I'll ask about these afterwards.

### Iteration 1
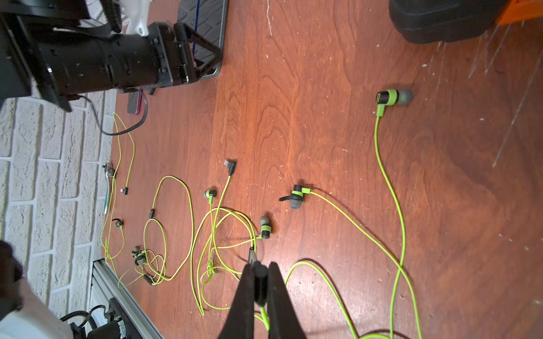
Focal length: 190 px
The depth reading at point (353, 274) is 17.4 cm.
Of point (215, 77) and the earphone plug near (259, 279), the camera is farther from point (215, 77).

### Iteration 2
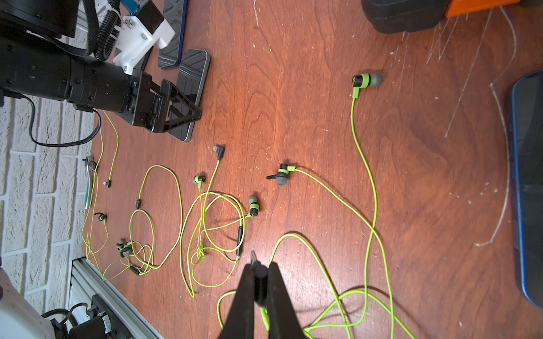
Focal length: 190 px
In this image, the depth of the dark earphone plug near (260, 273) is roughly 8.5 cm.
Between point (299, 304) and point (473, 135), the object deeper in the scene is point (299, 304).
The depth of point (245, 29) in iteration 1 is 27.7 cm.

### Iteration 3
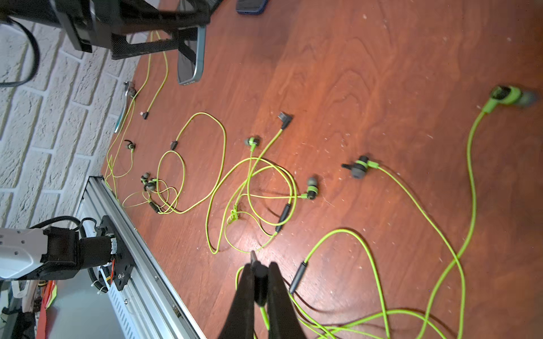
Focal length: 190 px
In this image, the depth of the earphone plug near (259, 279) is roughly 8.1 cm.
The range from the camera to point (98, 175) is 64.7 cm.
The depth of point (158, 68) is 48.5 cm.

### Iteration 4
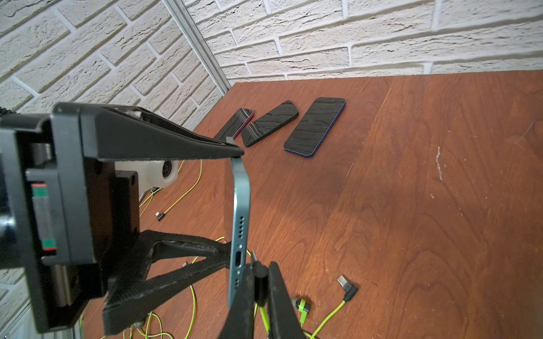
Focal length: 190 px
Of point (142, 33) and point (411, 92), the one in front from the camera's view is point (411, 92).
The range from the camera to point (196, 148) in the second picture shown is 31.9 cm.
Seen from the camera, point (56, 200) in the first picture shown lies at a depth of 56.3 cm.
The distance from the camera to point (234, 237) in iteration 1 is 26.5 cm.
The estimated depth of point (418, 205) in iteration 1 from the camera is 14.9 cm.
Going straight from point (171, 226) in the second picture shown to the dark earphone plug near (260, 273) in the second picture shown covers 31.1 cm.
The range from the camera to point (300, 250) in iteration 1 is 20.6 cm.
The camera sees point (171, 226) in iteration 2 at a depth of 34.4 cm.
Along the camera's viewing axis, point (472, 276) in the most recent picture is 18.2 cm out.
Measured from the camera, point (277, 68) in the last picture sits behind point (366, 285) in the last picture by 33.8 cm.
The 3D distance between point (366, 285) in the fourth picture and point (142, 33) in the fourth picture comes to 72.5 cm.
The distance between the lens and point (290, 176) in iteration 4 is 34.7 cm.
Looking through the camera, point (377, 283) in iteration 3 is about 18.1 cm away.
